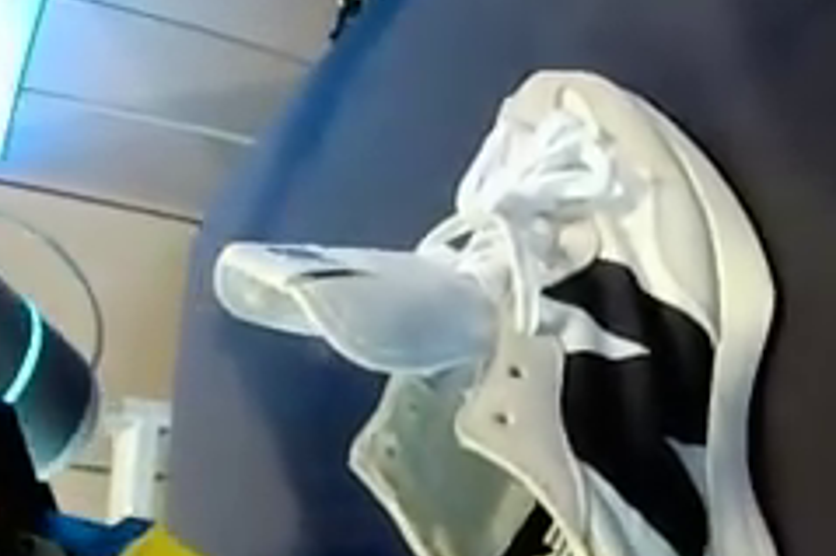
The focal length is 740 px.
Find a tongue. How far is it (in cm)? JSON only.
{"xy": [393, 312], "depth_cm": 17.8}
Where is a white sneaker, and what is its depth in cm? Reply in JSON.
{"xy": [571, 333], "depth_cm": 20.7}
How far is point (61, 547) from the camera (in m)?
0.188
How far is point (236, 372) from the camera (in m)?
0.781
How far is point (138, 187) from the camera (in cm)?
216.2
